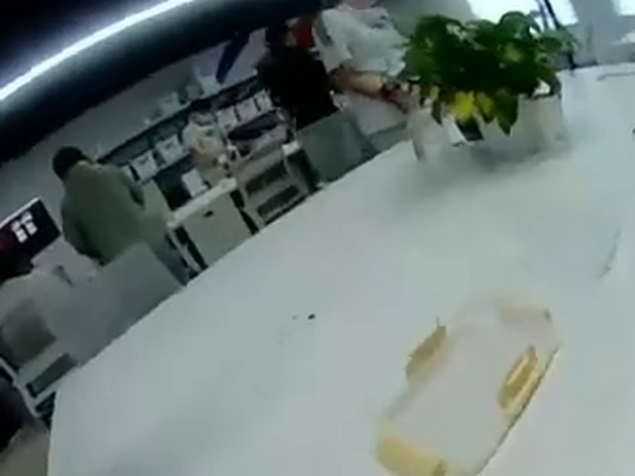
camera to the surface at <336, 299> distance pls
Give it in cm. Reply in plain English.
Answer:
Roughly 57.8 centimetres from the viewpoint.
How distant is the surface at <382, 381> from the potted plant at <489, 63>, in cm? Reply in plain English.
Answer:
Around 61.6 centimetres.
